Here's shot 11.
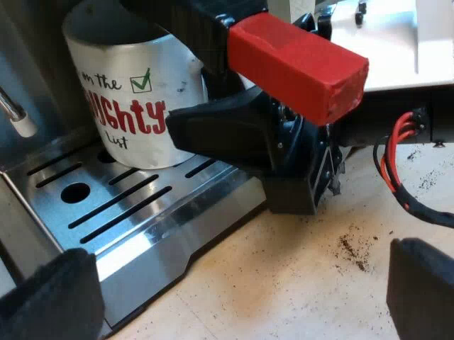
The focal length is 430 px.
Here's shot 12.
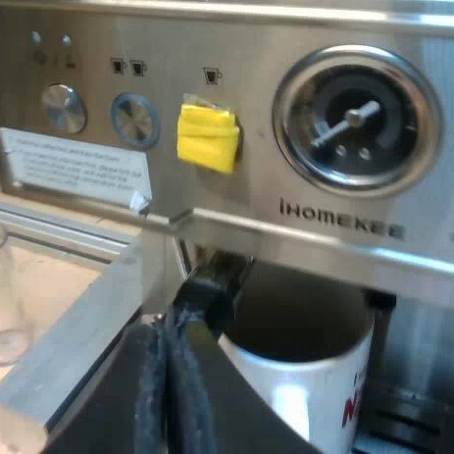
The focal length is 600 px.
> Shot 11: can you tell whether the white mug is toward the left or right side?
Left
